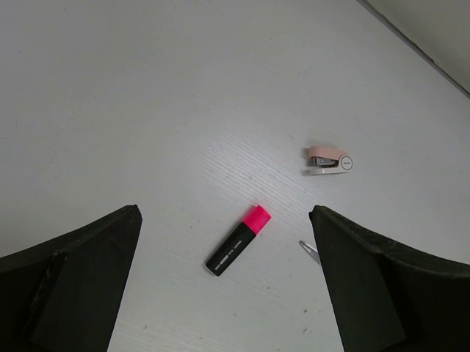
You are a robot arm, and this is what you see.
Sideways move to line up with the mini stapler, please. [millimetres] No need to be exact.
Right: 142 mm.
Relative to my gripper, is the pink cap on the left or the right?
Right.
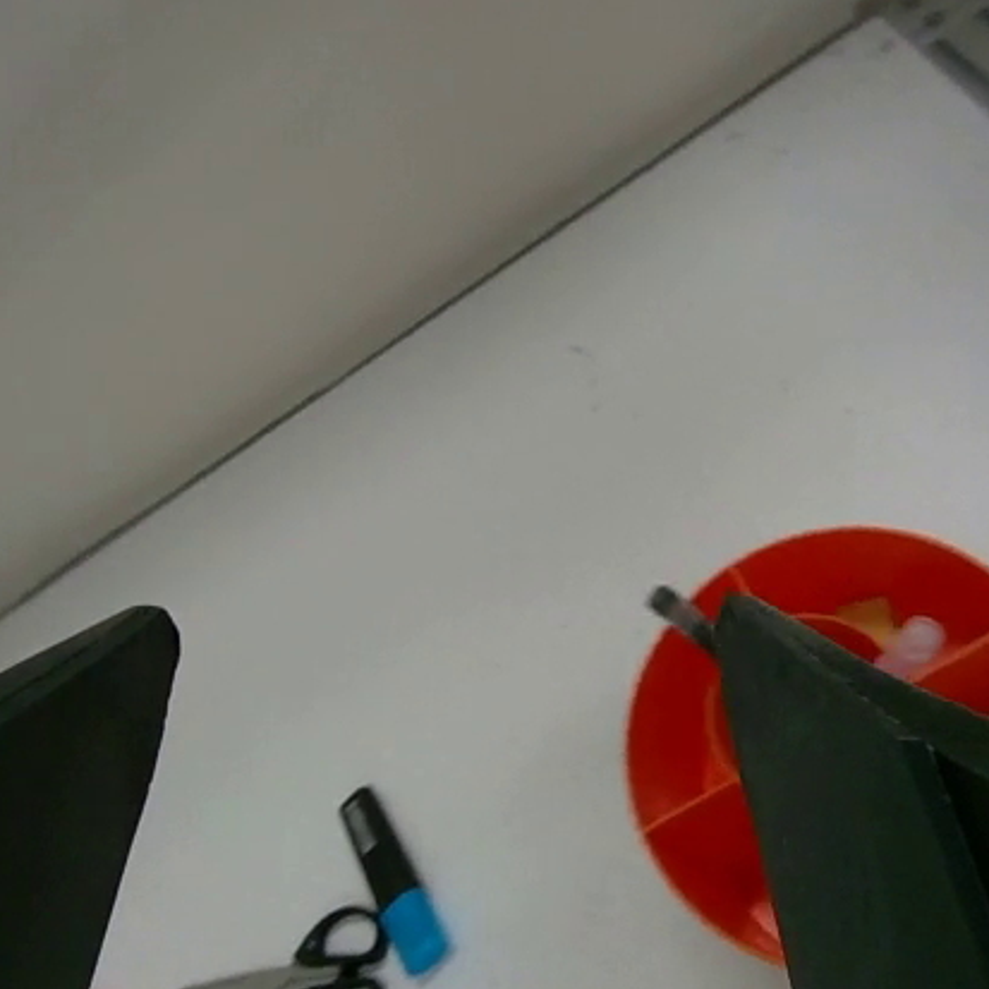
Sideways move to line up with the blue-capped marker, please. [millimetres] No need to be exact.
Left: 29 mm.
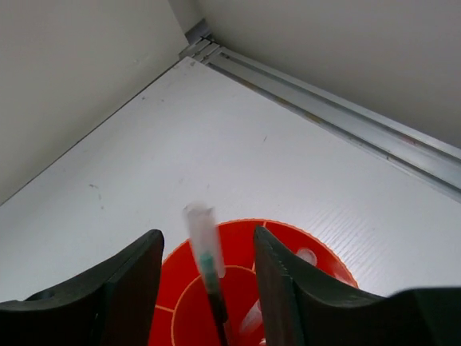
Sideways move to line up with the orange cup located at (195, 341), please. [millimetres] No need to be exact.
Left: 10 mm.
